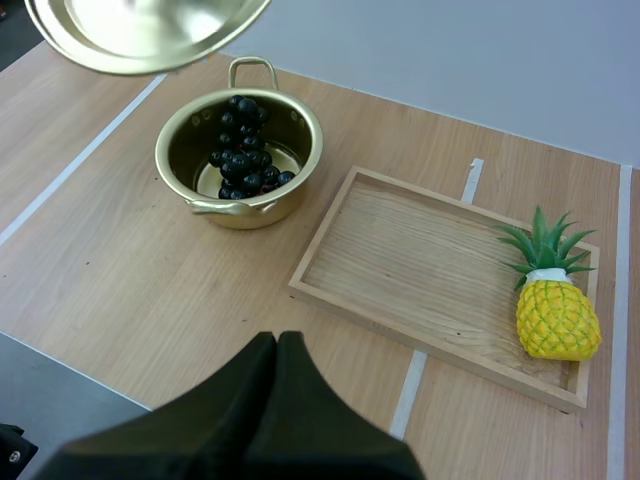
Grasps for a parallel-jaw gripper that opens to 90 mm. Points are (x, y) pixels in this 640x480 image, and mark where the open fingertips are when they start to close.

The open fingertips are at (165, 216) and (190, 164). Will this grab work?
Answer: No

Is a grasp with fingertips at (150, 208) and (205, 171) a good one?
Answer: Yes

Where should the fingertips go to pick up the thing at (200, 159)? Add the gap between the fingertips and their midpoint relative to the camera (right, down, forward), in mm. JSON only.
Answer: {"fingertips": [[214, 163], [276, 159]], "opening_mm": 67, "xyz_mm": [-85, -88, 417]}

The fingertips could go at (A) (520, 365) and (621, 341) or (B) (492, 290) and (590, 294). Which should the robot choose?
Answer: B

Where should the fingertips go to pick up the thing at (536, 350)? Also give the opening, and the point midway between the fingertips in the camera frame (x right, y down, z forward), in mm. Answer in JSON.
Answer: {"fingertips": [[498, 283], [597, 279]], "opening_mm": 89, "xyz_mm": [198, 34, 341]}

